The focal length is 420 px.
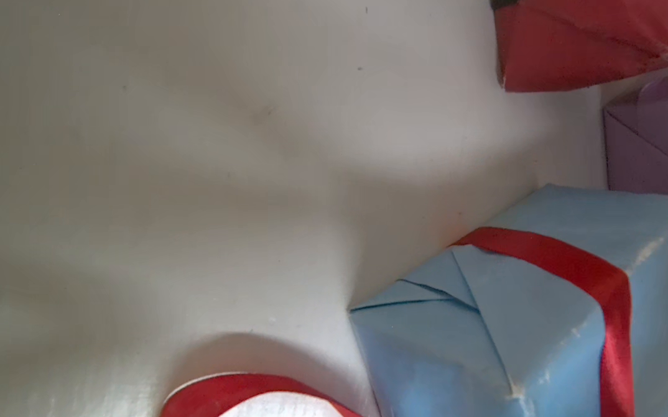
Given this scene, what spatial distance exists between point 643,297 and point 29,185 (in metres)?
0.189

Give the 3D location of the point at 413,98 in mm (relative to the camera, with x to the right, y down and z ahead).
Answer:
(33, -41, 168)

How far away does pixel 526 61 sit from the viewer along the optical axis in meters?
0.173

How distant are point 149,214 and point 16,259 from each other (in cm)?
2.9

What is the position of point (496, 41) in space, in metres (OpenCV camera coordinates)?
(0.076, -0.072, 0.191)

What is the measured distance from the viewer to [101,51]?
0.387ft

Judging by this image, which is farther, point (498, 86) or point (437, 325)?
point (498, 86)

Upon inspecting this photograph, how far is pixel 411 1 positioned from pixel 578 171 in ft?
0.492

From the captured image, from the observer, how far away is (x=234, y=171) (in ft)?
0.443

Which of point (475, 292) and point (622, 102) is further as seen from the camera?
point (622, 102)

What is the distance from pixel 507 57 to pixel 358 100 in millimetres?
77

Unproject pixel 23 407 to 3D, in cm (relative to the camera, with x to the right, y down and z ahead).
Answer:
(-7.4, 4.6, 11.2)

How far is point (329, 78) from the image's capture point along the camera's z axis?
149mm

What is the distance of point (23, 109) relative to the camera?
0.364 feet

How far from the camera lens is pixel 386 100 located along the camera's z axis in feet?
0.532

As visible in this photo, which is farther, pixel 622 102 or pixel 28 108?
pixel 622 102

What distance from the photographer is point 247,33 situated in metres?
0.135

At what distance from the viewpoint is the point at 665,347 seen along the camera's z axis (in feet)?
0.497

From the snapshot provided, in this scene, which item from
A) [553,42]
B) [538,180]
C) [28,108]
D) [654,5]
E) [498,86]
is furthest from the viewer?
[538,180]

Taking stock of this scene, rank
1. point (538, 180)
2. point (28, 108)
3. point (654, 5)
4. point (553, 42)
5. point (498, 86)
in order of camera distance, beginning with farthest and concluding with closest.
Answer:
1. point (538, 180)
2. point (498, 86)
3. point (553, 42)
4. point (654, 5)
5. point (28, 108)

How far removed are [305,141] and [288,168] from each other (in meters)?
0.010

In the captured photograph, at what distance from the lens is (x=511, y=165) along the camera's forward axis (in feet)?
0.667
